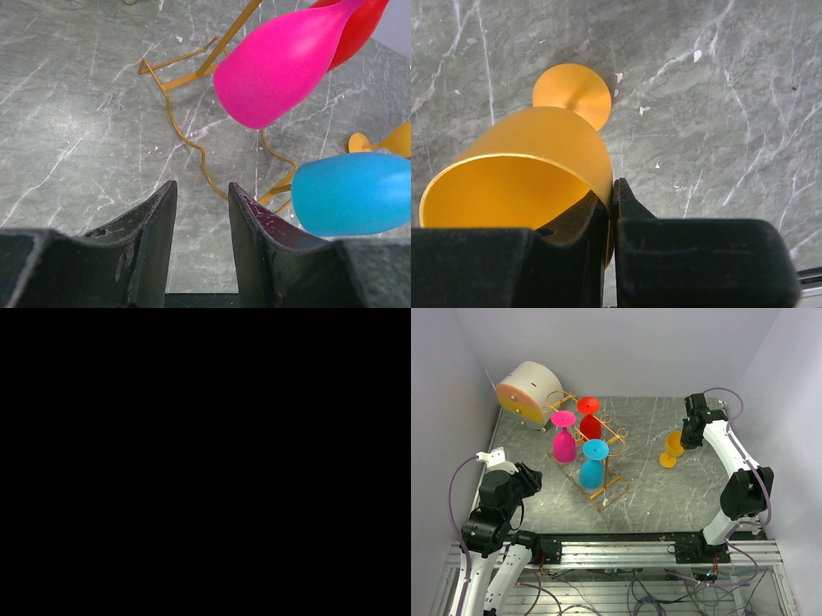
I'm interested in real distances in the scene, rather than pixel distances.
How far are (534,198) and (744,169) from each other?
23.9 centimetres

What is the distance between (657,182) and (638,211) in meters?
0.221

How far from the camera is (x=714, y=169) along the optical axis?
0.303m

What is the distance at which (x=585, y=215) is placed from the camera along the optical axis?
0.091 m

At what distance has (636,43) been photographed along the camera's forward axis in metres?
0.250

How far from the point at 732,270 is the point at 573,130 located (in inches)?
4.43

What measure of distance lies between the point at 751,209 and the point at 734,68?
0.174 meters

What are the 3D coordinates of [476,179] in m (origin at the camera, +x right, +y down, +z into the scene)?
(-0.073, 0.013, 0.141)

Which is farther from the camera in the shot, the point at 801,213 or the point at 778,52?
the point at 801,213

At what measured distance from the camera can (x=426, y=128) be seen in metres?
0.290

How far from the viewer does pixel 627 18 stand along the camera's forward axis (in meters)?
0.242

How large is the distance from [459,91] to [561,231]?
10.17 inches

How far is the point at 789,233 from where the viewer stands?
0.339m

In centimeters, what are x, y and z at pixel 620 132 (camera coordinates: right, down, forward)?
(0.4, -2.3, 28.7)

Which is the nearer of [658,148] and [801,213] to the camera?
[658,148]

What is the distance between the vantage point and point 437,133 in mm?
292

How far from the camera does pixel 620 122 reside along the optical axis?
11.14 inches

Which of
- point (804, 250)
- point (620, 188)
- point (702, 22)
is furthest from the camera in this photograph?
point (804, 250)

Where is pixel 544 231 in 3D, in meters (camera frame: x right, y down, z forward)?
(-0.020, 0.022, 0.076)

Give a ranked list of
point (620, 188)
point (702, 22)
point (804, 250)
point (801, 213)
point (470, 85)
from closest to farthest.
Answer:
point (620, 188), point (702, 22), point (470, 85), point (801, 213), point (804, 250)

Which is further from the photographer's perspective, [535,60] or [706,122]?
[706,122]

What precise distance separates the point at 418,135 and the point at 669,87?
0.895 feet

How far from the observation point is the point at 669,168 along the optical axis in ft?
0.997
